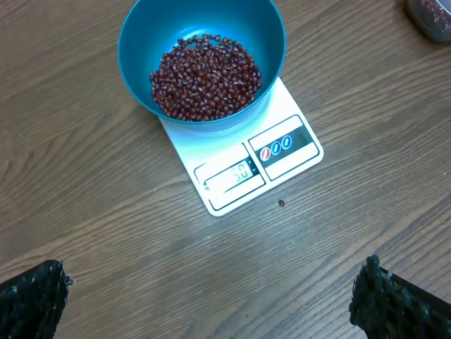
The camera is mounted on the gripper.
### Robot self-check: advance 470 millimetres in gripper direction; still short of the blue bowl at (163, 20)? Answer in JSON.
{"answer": false}

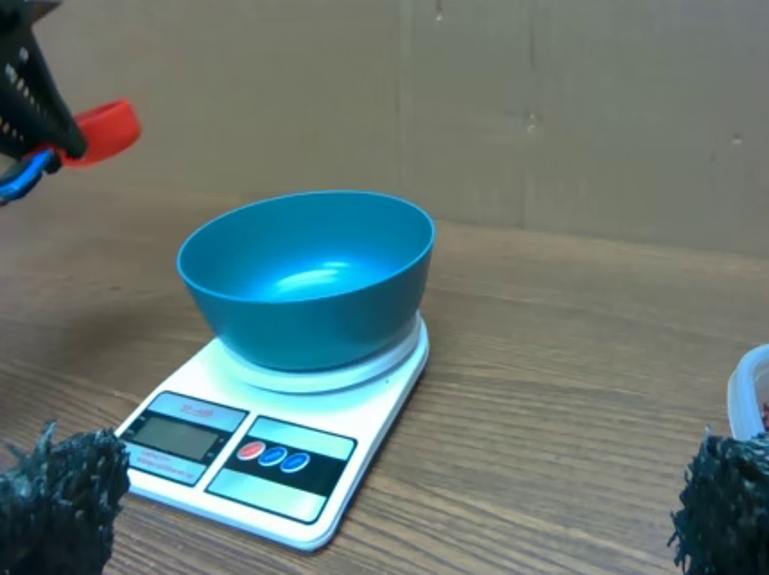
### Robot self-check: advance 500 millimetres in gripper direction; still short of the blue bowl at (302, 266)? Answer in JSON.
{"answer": false}

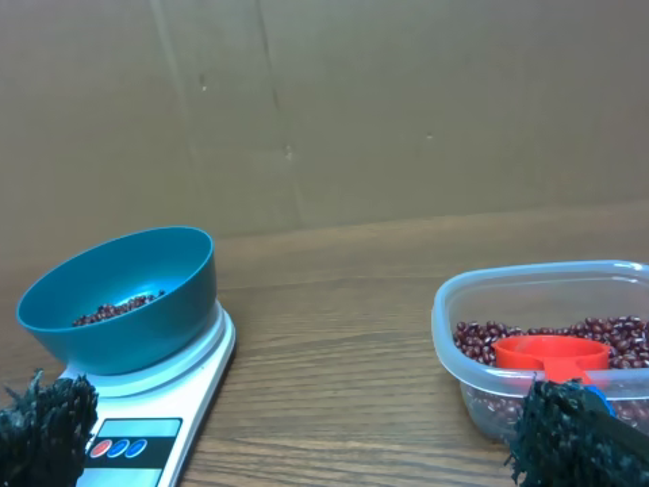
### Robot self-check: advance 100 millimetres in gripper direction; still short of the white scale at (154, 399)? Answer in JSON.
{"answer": true}

